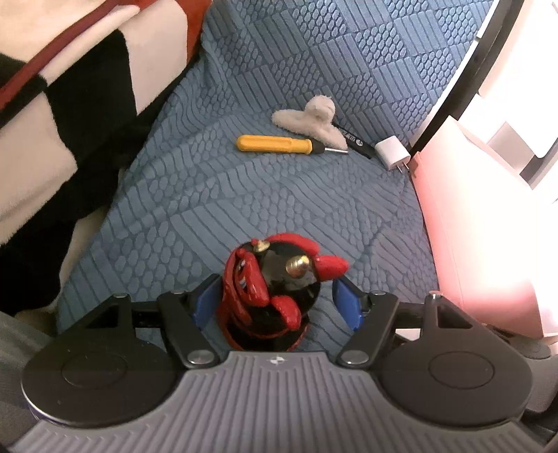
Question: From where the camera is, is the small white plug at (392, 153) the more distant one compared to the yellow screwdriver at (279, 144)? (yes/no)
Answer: yes

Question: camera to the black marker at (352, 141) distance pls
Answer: 14.5 in

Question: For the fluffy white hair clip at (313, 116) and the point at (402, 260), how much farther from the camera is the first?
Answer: 2.1 in

